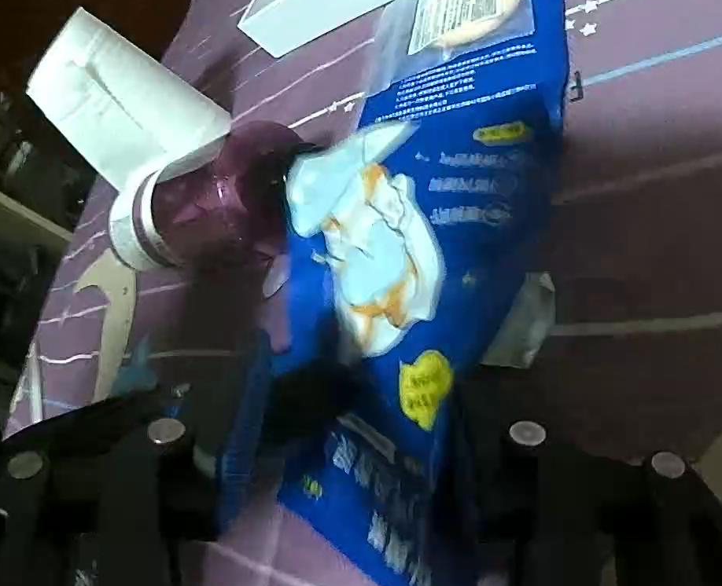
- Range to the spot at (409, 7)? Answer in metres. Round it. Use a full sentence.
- Measured from the camera, the spot at (409, 7) is 0.21 meters away.
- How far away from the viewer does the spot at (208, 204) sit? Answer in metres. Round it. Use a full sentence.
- The range from the camera to the spot at (208, 204) is 0.17 meters.
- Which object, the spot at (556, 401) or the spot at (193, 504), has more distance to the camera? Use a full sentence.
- Between the spot at (556, 401) and the spot at (193, 504), the one lying at greater depth is the spot at (556, 401).
